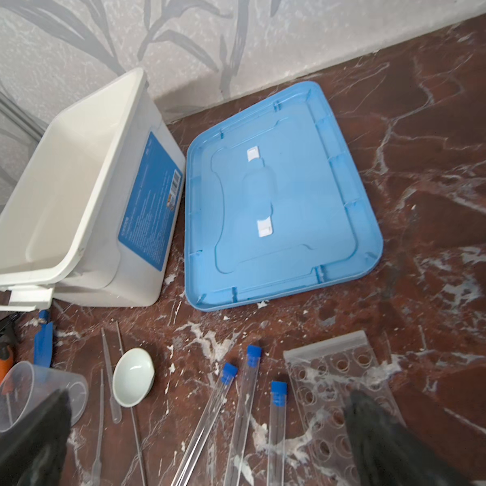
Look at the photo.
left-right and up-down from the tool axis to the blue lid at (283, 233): 11 cm right and 6 cm down
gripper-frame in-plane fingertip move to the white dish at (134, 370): 9 cm left and 22 cm down
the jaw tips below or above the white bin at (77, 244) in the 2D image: below
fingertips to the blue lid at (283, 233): 29 cm
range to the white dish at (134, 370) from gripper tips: 31 cm
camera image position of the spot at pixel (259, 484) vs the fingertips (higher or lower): lower
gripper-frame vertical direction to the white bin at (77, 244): down
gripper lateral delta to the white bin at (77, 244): 13 cm left
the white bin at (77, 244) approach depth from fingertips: 19 cm
